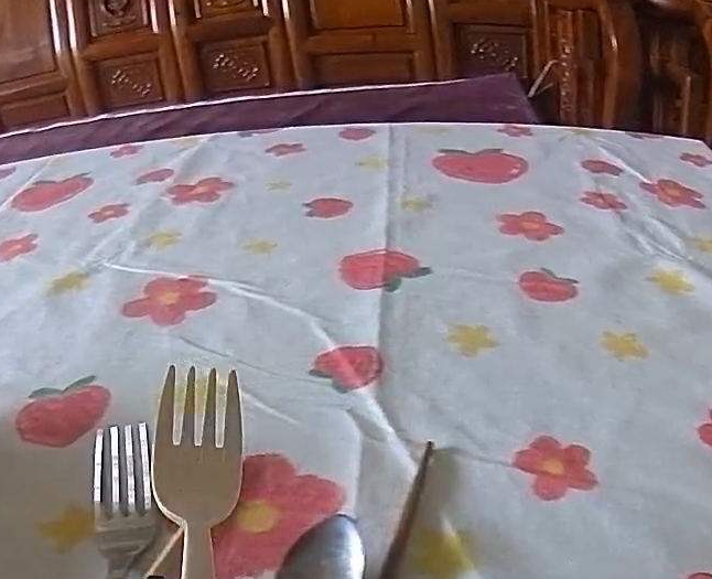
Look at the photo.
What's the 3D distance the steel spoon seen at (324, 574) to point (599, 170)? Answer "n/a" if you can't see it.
44.0 centimetres
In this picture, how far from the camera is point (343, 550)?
21.7 centimetres
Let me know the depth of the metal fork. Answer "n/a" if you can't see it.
25.5 centimetres
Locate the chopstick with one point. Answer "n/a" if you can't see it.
(396, 551)
